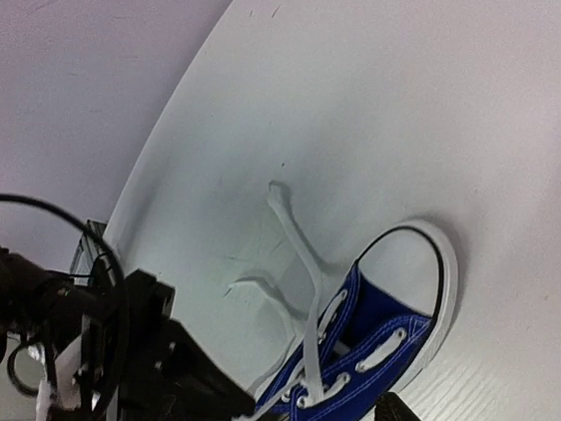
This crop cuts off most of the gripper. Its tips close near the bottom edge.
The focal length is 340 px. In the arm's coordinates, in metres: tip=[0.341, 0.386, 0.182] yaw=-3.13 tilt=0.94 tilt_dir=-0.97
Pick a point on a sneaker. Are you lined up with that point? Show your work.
Sneaker: pixel (381, 328)
Going straight down, the gripper lands at: (424, 357)
Error right in the image ≈ -0.023 m
Error up in the image ≈ 0.023 m
Image right, in the arm's axes = (cos(yaw), sin(yaw)) = (cos(-3.13), sin(-3.13)) = (-1.000, -0.012)
Image up, in the arm's axes = (-sin(yaw), cos(yaw)) = (0.012, -1.000)
Move = error right × image right + error up × image up = -0.023 × (-1.000, -0.012) + 0.023 × (0.012, -1.000) = (0.023, -0.023) m
Target = tip + move = (0.341, 0.386) + (0.023, -0.023) = (0.364, 0.363) m
Length of the move = √(0.023² + (-0.023)²) = 0.033 m
Lined up (within 0.02 m)? 0.033 ≥ 0.02, so no
